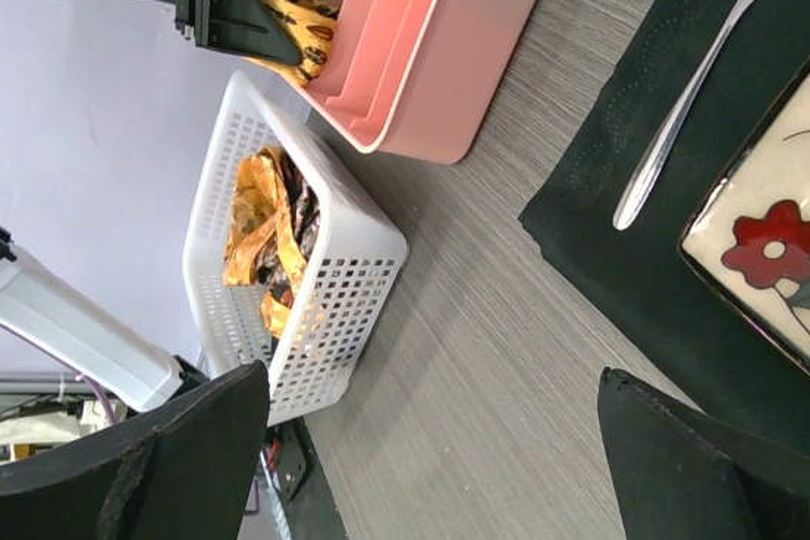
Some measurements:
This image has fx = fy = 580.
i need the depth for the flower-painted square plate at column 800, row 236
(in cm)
24
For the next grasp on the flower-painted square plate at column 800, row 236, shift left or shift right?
right
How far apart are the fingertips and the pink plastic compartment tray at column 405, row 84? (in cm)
29
